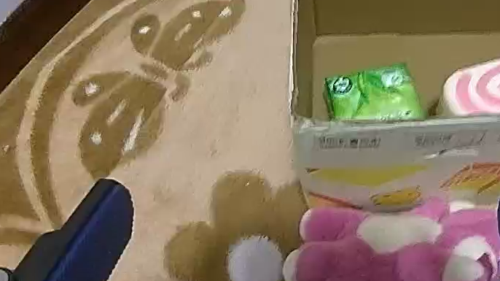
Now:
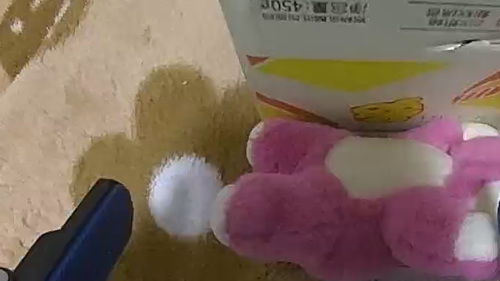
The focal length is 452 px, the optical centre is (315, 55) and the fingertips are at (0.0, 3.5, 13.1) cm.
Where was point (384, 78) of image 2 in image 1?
[391, 176]
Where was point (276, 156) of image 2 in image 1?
[322, 231]
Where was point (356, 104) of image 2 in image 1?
[374, 194]
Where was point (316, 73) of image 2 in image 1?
[349, 176]
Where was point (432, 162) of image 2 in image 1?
[427, 227]
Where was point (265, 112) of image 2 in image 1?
[312, 203]
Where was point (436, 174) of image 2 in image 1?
[431, 235]
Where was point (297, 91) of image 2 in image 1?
[335, 188]
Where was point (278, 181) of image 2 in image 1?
[327, 245]
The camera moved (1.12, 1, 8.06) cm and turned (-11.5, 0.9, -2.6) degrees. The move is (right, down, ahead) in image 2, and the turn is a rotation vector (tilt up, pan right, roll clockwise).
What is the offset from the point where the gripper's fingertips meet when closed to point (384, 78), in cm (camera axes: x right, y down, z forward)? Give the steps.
In image 1: (391, 176)
Lens distortion: small
Without the rotation = (391, 176) rotated by (11.5, -0.9, 2.6) degrees = (378, 85)
Disparity in y = 85 - 78 = 7 px, too small to triangulate
Estimated depth ≈ 14.1 cm
Right of the camera = (x - centre x) · depth / focal length = (384 - 315) · 14.1 / 452 = 2.2 cm
Down from the camera = (y - centre y) · depth / focal length = (78 - 55) · 14.1 / 452 = 0.7 cm
From the fingertips = (right, down, depth) - fingertips = (2.2, 0.7, 14.1) - (0.0, 3.5, 13.1) = (2.2, -2.8, 1.0) cm
Is that point where the fingertips would close? no
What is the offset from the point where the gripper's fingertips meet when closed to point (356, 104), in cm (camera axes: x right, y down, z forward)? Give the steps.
In image 1: (374, 194)
Lens distortion: small
Without the rotation = (374, 194) rotated by (11.5, -0.9, 2.6) degrees = (360, 101)
Disparity in x = 360 - 356 = 4 px, too small to triangulate
Estimated depth ≈ 16.2 cm
Right of the camera = (x - centre x) · depth / focal length = (356 - 315) · 16.2 / 452 = 1.5 cm
Down from the camera = (y - centre y) · depth / focal length = (104 - 55) · 16.2 / 452 = 1.8 cm
From the fingertips = (right, down, depth) - fingertips = (1.5, 1.8, 16.2) - (0.0, 3.5, 13.1) = (1.5, -1.7, 3.1) cm
Is that point where the fingertips would close? no
